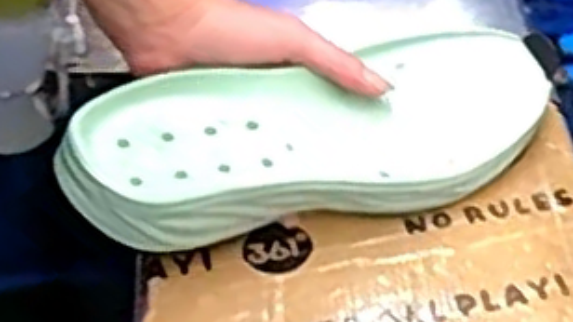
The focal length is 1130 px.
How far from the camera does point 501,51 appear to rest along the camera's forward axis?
617mm

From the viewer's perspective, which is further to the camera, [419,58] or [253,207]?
[419,58]

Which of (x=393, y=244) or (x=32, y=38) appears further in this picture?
(x=32, y=38)

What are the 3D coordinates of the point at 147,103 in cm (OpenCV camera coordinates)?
(-6.7, -2.8, 56.5)

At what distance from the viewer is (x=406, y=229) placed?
1.883 ft

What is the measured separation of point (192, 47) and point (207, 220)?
9.1 cm

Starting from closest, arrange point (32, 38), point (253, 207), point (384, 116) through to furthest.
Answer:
point (253, 207) < point (384, 116) < point (32, 38)

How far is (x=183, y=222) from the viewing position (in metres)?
0.528

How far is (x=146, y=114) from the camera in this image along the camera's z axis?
1.846ft

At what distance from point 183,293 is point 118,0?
14.3cm

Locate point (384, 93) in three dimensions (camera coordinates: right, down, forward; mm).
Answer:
(51, -35, 588)

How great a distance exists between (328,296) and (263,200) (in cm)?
5.6

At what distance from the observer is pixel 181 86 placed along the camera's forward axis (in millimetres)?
574

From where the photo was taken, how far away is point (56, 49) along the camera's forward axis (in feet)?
2.449

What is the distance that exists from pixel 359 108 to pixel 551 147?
0.108m

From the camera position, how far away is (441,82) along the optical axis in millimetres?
611

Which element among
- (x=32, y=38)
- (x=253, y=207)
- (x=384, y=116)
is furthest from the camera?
(x=32, y=38)

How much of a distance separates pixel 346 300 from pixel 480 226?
0.083m

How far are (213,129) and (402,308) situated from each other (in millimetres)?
127

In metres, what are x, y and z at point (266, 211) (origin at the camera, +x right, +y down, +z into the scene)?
(-0.009, 0.024, 0.548)

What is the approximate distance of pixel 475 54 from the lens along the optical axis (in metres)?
0.615

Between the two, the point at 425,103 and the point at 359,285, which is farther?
the point at 425,103

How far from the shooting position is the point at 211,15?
1.847 ft
